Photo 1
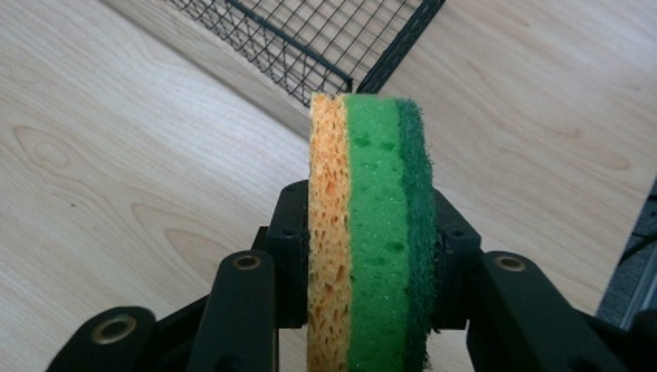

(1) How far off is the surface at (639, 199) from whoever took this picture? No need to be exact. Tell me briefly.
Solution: The surface at (639, 199) sits 24 centimeters from the camera.
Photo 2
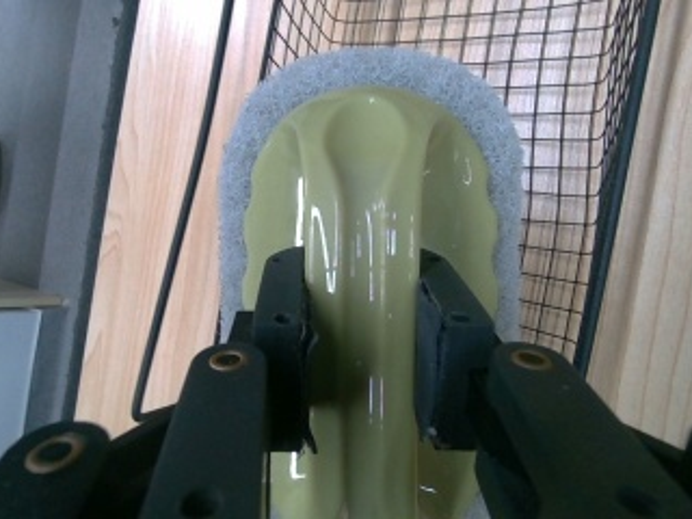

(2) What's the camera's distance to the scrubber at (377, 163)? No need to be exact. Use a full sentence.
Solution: In camera coordinates, the scrubber at (377, 163) has a depth of 9 centimeters.
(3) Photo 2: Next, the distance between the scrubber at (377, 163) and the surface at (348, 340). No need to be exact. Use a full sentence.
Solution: distance from the scrubber at (377, 163) to the surface at (348, 340) is roughly 3 centimeters
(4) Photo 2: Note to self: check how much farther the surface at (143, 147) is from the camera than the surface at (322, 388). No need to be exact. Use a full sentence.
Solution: The additional distance from the camera to the surface at (143, 147), beyond the surface at (322, 388), is 26 centimeters.
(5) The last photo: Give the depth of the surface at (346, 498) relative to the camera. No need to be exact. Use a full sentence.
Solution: In camera coordinates, the surface at (346, 498) has a depth of 9 centimeters.
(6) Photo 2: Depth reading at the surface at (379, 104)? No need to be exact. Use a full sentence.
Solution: Along the camera's viewing axis, the surface at (379, 104) is 9 centimeters out.
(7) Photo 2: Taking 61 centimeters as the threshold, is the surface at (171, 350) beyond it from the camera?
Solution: No.
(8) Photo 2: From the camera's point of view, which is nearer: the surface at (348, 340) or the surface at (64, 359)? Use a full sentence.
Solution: Between the surface at (64, 359) and the surface at (348, 340), the nearer to the camera turns out to be the surface at (348, 340).
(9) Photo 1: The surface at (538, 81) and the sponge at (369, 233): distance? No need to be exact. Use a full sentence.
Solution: The Euclidean distance from the surface at (538, 81) to the sponge at (369, 233) measures 25 centimeters.
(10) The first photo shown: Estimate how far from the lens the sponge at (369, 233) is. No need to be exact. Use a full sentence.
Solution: Looking through the camera, the sponge at (369, 233) is about 7 centimeters away.
